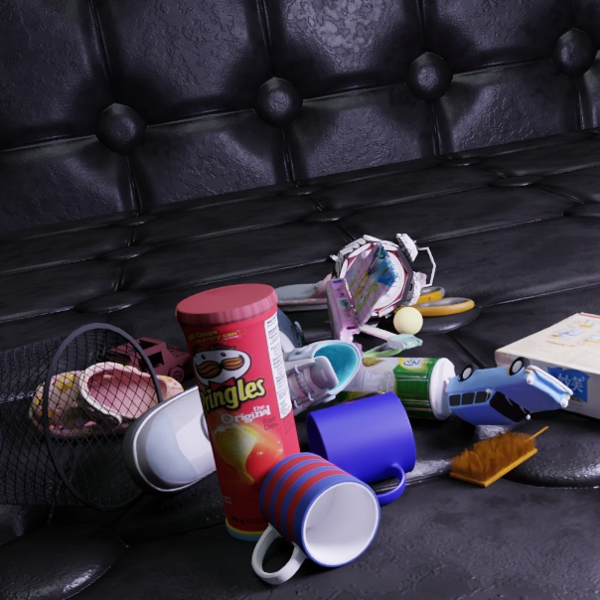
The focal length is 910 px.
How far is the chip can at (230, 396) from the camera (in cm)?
80.4
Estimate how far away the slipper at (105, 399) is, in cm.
109.2
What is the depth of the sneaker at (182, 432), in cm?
92.8
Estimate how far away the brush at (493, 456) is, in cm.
88.3
